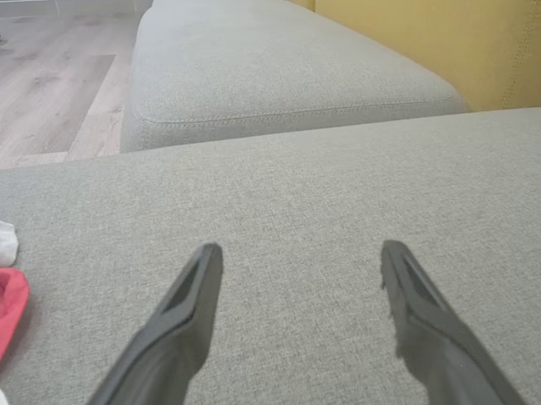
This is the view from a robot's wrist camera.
- Report the point-to-point distance between the point at [414, 180] and the point at [382, 146]. Answer in inches. Just the number.
= 2.8
- how much further is the point at [333, 51] than the point at [414, 180] from the cam
Answer in inches. Just the number.
= 16.8
- Do you think the point at [491, 183] or the point at [71, 28] is closer to the camera?
= point at [491, 183]
- Quick one: depth of the point at [300, 21] in inches? Just the number.
= 39.1
- depth from camera for the point at [443, 363]
Answer in inches. Just the number.
= 2.7
- How far does the point at [382, 146] lie from the point of view of this shot in inches? Just the number.
= 14.6
